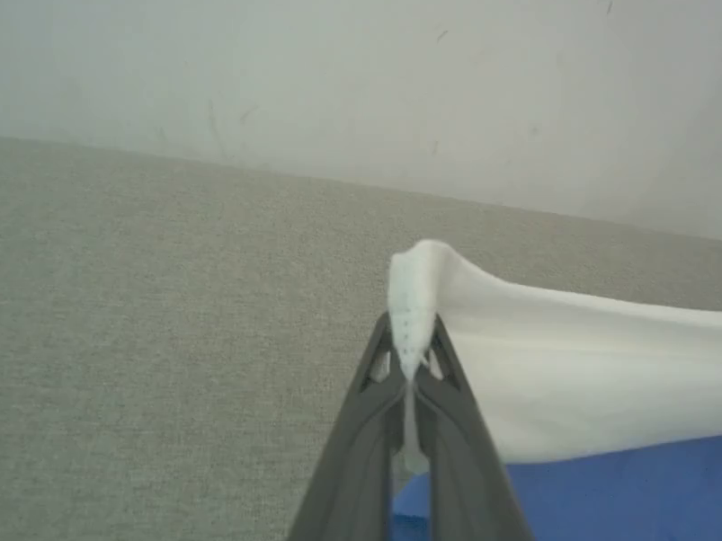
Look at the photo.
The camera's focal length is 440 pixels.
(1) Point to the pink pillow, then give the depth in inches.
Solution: not in frame
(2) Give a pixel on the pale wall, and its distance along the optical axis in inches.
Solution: (428, 55), 19.7 in
